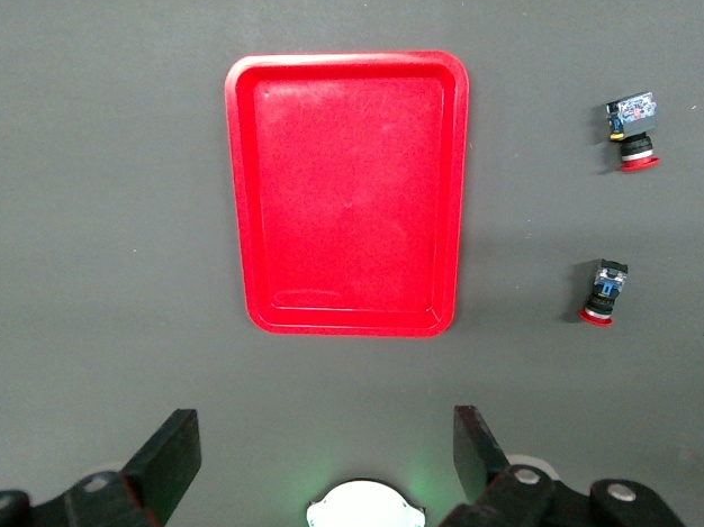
Let me know the depth of the red buttons at column 605, row 292. Give it in inches. Number only.
20.2

What's the distance from my viewpoint to point column 126, row 518? Give it in inches. Number only.
3.4

Give me the range from the camera to point column 87, row 491. Give it in inches. Number only.
4.0

